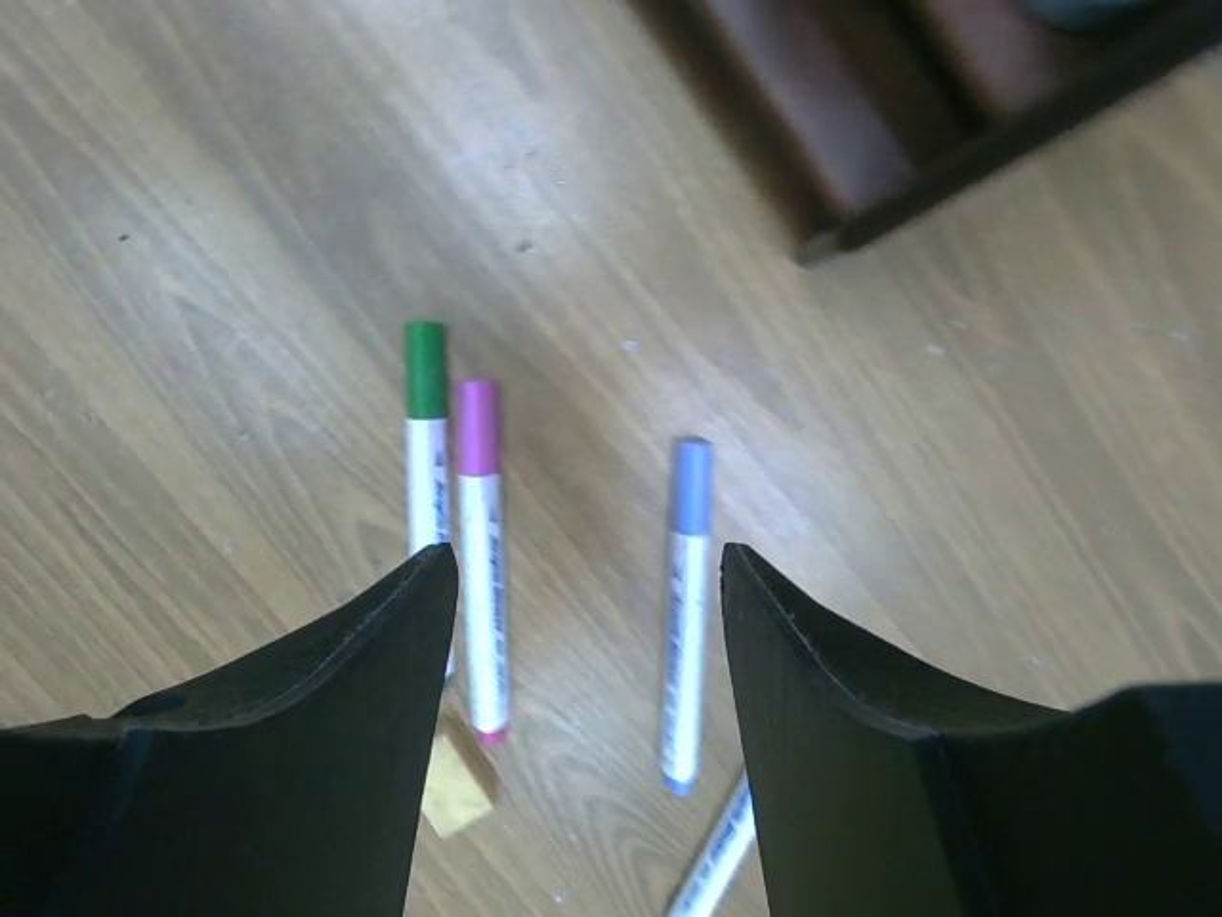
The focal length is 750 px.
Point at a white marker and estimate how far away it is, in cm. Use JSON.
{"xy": [478, 392], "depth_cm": 23.6}
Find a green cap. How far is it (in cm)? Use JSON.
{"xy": [426, 373], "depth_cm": 23.5}
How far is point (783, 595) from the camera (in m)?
0.113
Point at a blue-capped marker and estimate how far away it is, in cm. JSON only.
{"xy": [694, 453], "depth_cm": 24.5}
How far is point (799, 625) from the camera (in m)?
0.099
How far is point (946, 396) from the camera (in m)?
0.254
